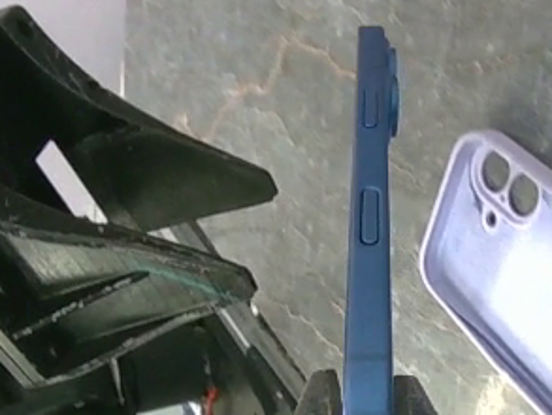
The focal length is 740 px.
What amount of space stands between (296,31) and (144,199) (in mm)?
146

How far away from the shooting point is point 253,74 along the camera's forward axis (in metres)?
0.47

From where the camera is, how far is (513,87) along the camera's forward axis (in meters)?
0.27

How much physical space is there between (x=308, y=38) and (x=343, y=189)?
8.4 centimetres

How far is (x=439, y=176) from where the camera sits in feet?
1.04

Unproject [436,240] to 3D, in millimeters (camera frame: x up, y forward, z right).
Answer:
(-14, 316, 70)

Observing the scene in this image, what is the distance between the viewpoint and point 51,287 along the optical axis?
26.0 cm

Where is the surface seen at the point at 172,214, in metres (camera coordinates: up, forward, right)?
(-0.004, 0.326, -0.043)

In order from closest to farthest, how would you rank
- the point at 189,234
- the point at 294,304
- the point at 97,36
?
1. the point at 294,304
2. the point at 189,234
3. the point at 97,36

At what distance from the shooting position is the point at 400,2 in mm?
331

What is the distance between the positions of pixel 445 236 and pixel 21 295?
0.552 ft

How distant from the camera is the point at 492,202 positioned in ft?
0.93

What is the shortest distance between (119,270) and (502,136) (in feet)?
0.49

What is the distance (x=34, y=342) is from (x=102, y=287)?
0.03 metres

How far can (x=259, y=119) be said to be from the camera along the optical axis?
0.47 meters

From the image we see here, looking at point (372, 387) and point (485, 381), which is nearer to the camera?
point (372, 387)

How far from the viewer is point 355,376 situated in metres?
0.11

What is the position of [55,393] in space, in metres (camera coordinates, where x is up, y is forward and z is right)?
(-0.116, 0.473, -0.136)

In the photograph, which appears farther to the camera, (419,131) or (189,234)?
(189,234)

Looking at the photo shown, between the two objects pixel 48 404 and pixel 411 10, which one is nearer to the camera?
pixel 411 10

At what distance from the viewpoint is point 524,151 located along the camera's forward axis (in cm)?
26.8

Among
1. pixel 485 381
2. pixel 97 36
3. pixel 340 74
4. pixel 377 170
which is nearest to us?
pixel 377 170

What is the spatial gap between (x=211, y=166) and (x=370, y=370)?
0.21m
